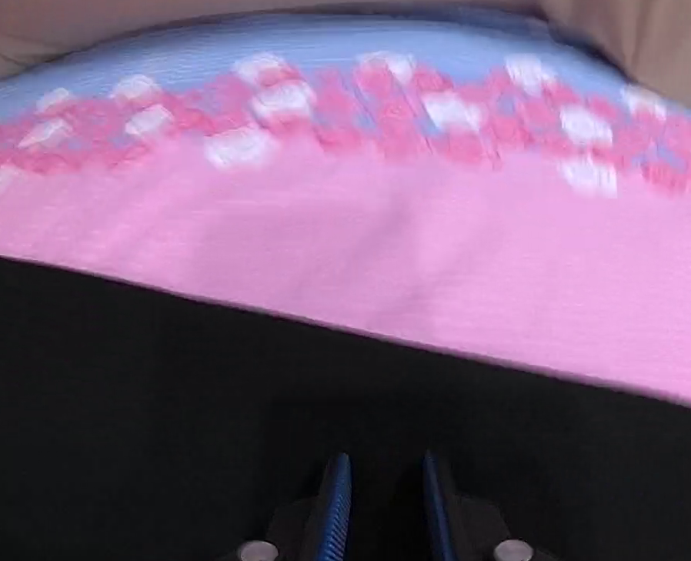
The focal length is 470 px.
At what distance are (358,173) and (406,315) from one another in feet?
0.310

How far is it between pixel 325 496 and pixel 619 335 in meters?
0.140

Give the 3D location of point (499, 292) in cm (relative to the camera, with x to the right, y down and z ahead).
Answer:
(6.2, 0.4, 18.4)

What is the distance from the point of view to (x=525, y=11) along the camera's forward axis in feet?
1.056

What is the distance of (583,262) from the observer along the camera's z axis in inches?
7.74

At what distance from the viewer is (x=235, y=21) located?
0.359 meters

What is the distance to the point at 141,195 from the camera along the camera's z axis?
23.8cm

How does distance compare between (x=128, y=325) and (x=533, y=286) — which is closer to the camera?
(x=128, y=325)

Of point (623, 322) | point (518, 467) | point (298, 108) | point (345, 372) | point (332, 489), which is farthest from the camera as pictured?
point (298, 108)

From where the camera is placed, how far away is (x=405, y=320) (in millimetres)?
176

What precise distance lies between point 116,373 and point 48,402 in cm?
2.9

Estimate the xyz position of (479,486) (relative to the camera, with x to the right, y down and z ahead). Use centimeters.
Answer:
(3.7, 5.7, 11.9)

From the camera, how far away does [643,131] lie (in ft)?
0.899

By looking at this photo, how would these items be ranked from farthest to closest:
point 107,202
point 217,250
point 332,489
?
point 107,202
point 217,250
point 332,489

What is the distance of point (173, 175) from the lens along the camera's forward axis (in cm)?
24.9

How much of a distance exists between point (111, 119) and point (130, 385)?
251mm

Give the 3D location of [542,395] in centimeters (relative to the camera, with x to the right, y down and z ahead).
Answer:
(6.1, 3.5, 13.6)

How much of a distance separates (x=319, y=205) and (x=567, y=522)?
0.171 metres

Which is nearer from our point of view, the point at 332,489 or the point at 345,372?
the point at 332,489

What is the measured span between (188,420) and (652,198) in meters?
0.262

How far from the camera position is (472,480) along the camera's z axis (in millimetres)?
120

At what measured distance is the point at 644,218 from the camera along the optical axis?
0.219m
